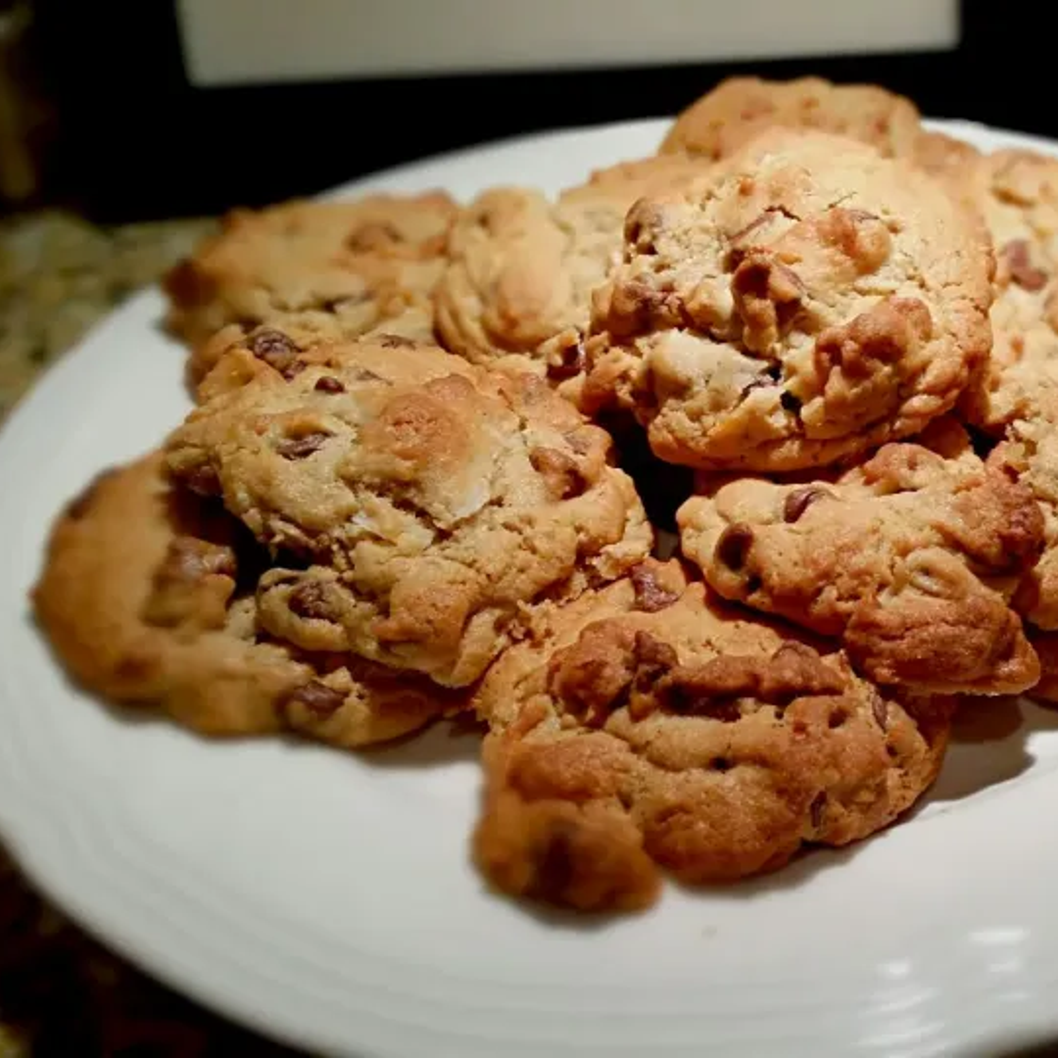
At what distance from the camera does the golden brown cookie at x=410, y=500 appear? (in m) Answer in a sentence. Seen from the camera, the golden brown cookie at x=410, y=500 lies at a depth of 0.335 metres.
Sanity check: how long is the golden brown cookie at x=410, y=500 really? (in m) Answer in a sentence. Taking its longest dimension, the golden brown cookie at x=410, y=500 measures about 0.074 metres.
